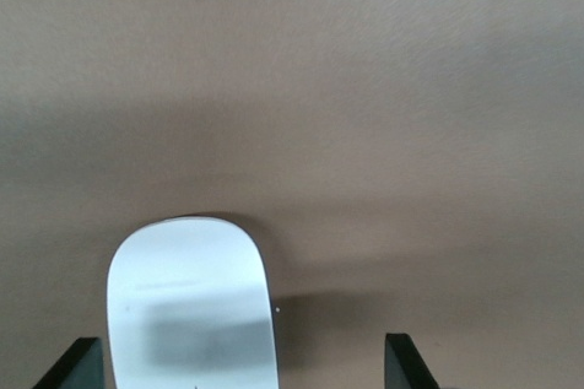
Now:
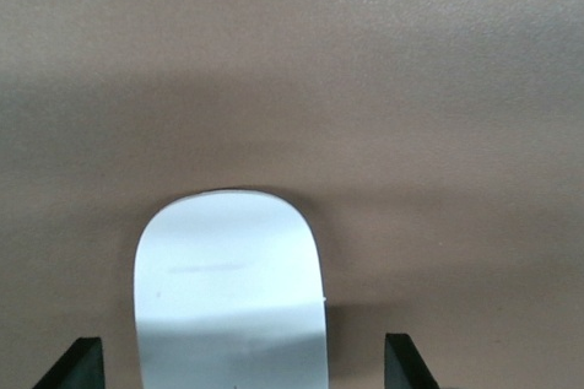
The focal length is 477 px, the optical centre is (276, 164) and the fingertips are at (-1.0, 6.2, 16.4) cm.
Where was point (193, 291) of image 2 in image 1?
[157, 304]
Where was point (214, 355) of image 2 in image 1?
[176, 359]
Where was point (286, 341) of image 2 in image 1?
[236, 342]
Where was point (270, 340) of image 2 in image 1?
[222, 342]
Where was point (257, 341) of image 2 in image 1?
[211, 344]
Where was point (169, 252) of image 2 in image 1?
[137, 272]
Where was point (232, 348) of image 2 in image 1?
[192, 353]
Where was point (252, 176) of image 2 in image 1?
[208, 202]
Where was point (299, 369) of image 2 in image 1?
[252, 369]
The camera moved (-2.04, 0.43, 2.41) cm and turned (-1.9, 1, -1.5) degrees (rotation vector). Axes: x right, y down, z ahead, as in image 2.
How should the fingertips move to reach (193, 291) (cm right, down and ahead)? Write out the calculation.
Same point in image 1: (157, 304)
Lens distortion: small
With the camera's turn undone = (157, 304) rotated by (1.9, -1, 1.5) degrees = (146, 284)
Shift in x = 146 − 193 = -47 px
Pixels from centre = 146 − 276 = -130 px
Depth = (focal length × move right − pixels from centre × move ahead) / shift = (477 × (-2.04) − (-130) × 2.41) / (-47) = (-973.08 − (-313.3)) / (-47) = -659.78 / (-47) = 14.0 cm
Right of the camera = (x − centre x) × depth / focal length = (193 − 276) × 14.0 / 477 = -2.4 cm
Down from the camera = (y − centre y) × depth / focal length = (291 − 164) × 14.0 / 477 = 3.7 cm
Offset = (right, down, depth) − fingertips = (-2.4, 3.7, 14.0) − (-1.0, 6.2, 16.4) = (-1.4, -2.5, -2.4) cm
If I closed now, would that point be between the fingertips? no
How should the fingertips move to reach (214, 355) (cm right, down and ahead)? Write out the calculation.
Same point in image 1: (176, 359)
Lens distortion: small
With the camera's turn undone = (176, 359) rotated by (1.9, -1, 1.5) degrees = (164, 339)
Shift in x = 164 − 214 = -50 px
Pixels from centre = 164 − 276 = -112 px
Depth = (focal length × move right − pixels from centre × move ahead) / shift = (477 × (-2.04) − (-112) × 2.41) / (-50) = (-973.08 − (-269.92)) / (-50) = -703.16 / (-50) = 14.1 cm
Right of the camera = (x − centre x) × depth / focal length = (214 − 276) × 14.1 / 477 = -1.8 cm
Down from the camera = (y − centre y) × depth / focal length = (355 − 164) × 14.1 / 477 = 5.6 cm
Offset = (right, down, depth) − fingertips = (-1.8, 5.6, 14.1) − (-1.0, 6.2, 16.4) = (-0.8, -0.6, -2.3) cm
If I closed now, would that point be between the fingertips? yes
